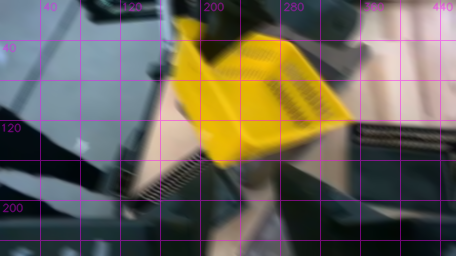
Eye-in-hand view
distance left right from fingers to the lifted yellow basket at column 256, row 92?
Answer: 2.5 centimetres right
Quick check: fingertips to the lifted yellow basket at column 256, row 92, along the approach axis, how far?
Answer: 17.6 centimetres
